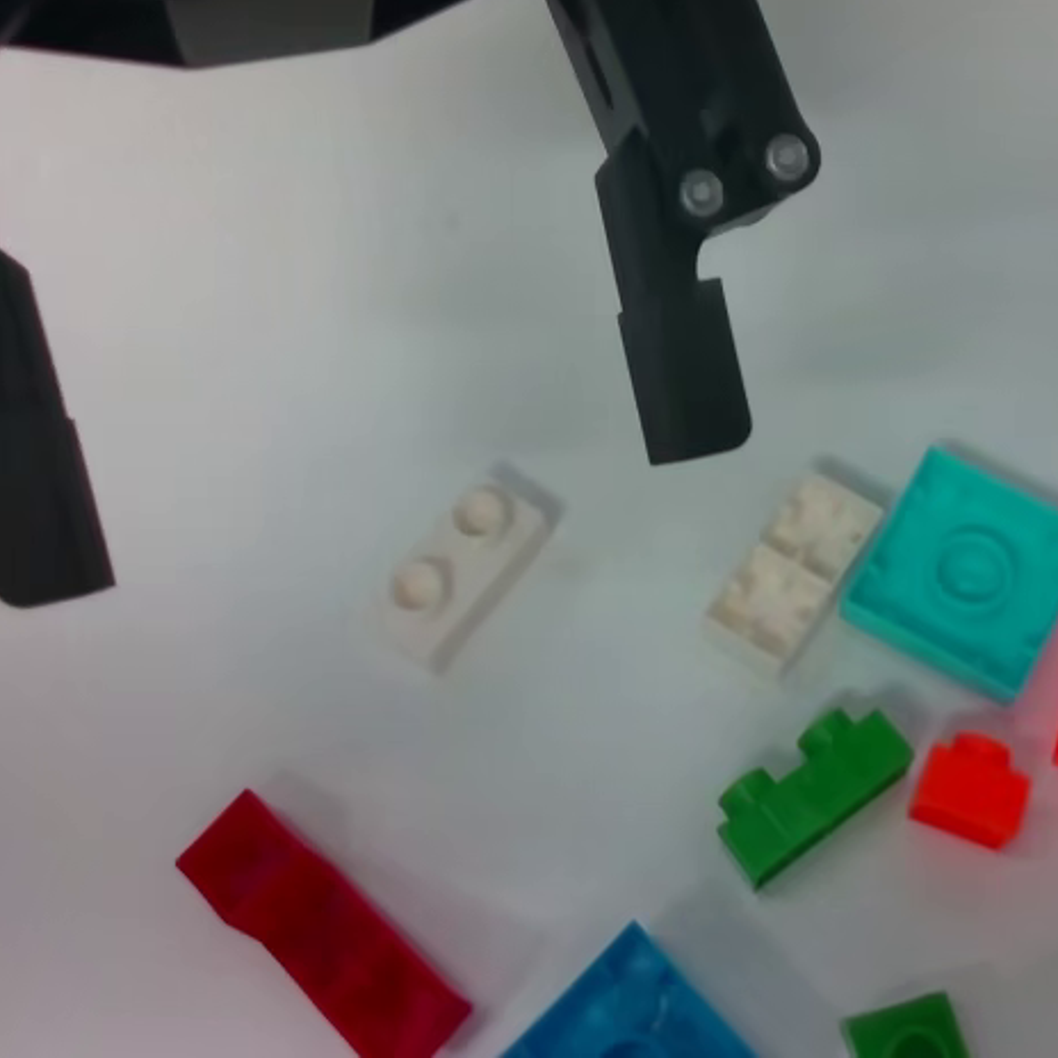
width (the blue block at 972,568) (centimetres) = 3.1
